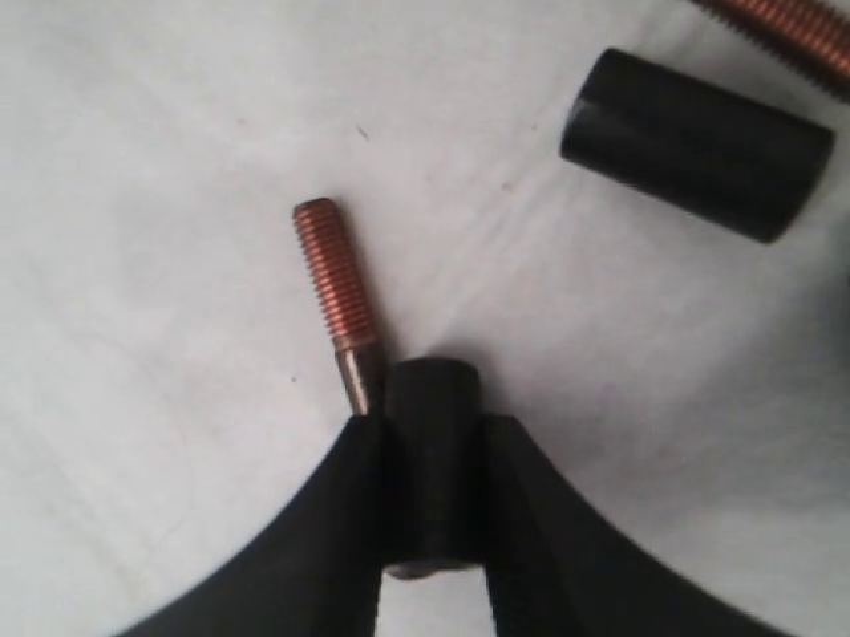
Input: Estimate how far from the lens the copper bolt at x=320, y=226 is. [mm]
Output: 111 mm.
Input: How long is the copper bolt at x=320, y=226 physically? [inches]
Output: 1.5 in.
